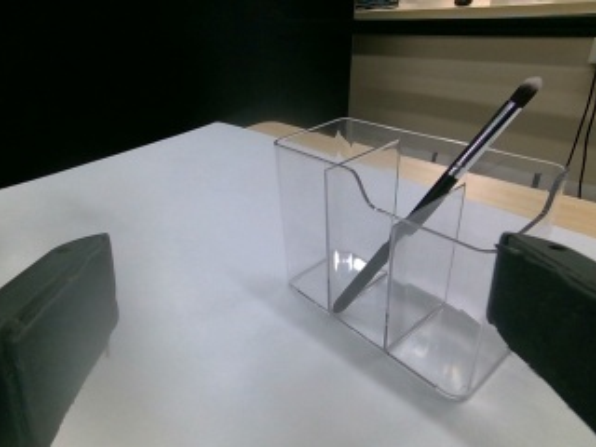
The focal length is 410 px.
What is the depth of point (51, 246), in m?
0.347
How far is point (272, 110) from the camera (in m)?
1.498
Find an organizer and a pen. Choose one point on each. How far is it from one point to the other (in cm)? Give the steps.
Organizer: pixel (349, 200), depth ≈ 19.2 cm
Pen: pixel (528, 88), depth ≈ 17.2 cm
Difference across the image ≈ 8.7 cm
Depth difference = 19.2 - 17.2 = 2.0 cm
Total distance = √(difference across the image² + depth difference²) = √(8.7² + 2.0²) = 8.9 cm
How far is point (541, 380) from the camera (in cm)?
19.2
